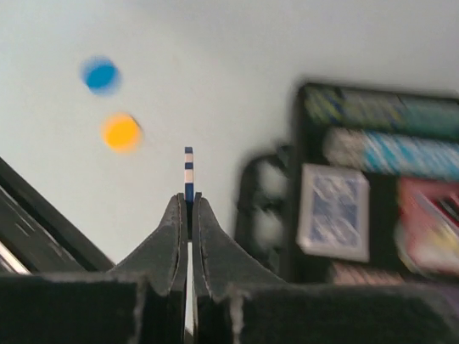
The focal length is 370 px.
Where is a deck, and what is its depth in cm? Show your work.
Location: (334, 211)
Endpoints: (332, 257), (339, 167)
Size in pixels = √((339 − 332)² + (257 − 167)²) = 90 px
True size ≈ 9.9 cm
Distance = focal length × true size / size in pixels = 370 × 9.9 / 90 = 40.7 cm
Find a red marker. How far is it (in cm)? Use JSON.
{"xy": [438, 223], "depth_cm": 37.6}
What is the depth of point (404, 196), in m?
0.396
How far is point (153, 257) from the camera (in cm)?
8.4
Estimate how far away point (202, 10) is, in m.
0.552
